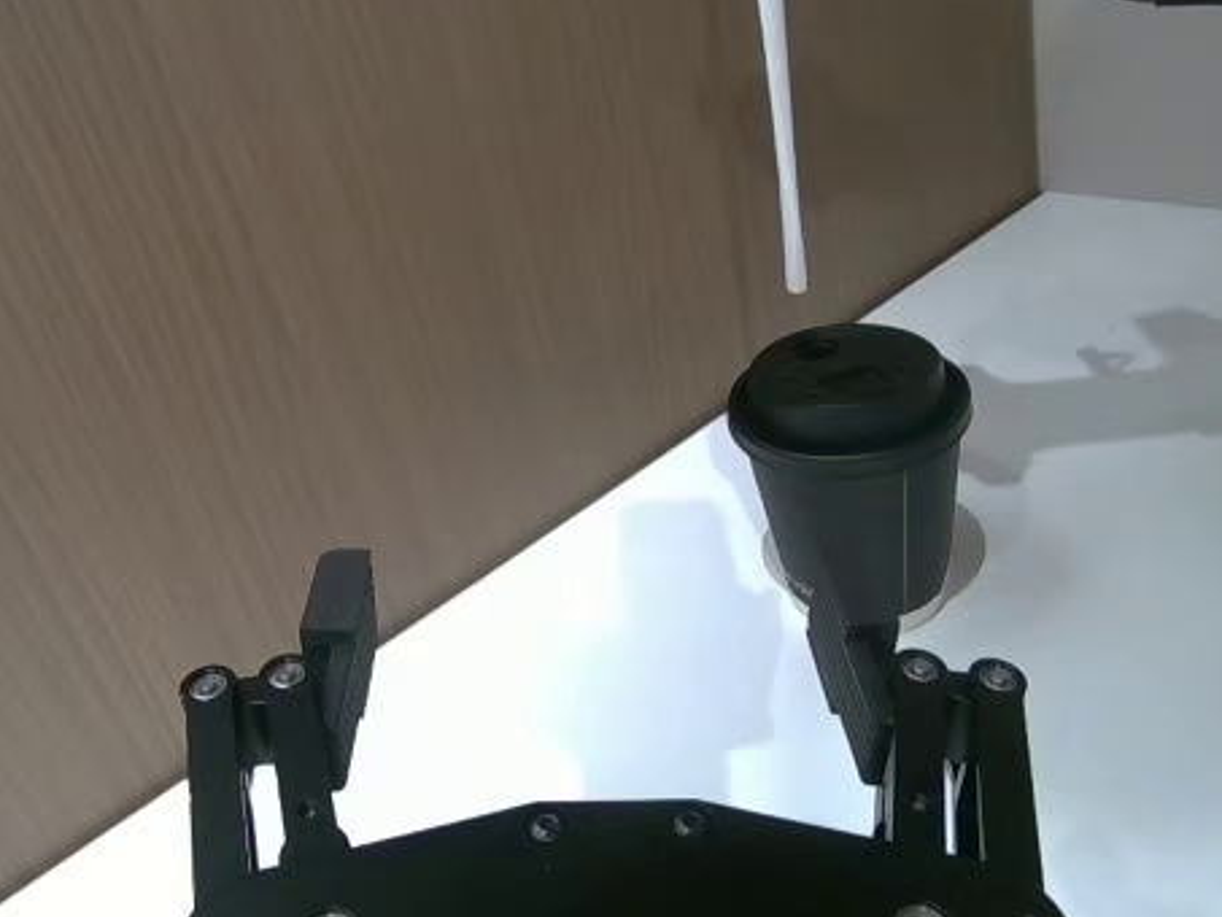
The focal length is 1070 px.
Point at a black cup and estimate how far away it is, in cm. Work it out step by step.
Position in the image: (848, 416)
Opposite edges: (756, 474), (956, 474)
Apparent size = 956 - 756 = 200 px
Actual size ≈ 7.1 cm
Distance = focal length × actual size / apparent size = 1070 × 7.1 / 200 = 38.0 cm
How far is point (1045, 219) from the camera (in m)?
0.739
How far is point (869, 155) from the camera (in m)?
0.643
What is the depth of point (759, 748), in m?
0.384
